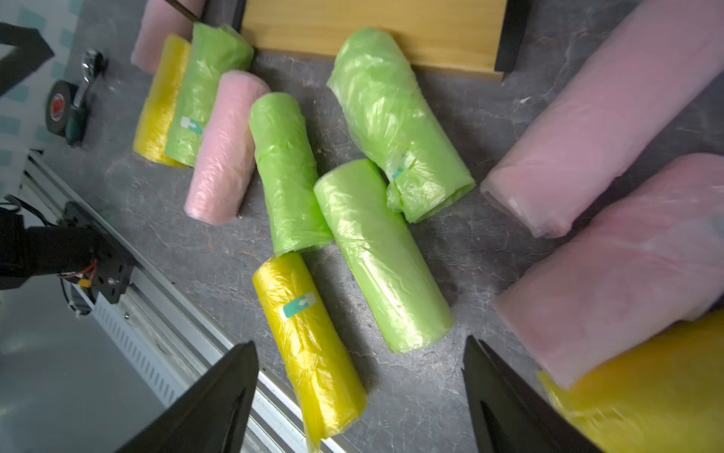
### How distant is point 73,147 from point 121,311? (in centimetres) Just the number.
29.5

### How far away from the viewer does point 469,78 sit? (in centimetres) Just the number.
20.4

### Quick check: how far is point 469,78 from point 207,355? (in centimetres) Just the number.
38.3

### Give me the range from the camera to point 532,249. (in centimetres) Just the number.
18.5

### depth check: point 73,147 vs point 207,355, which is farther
point 73,147

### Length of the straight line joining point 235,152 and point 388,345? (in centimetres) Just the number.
21.4

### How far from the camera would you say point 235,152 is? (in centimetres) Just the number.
24.9

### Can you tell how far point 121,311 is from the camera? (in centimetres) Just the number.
36.3

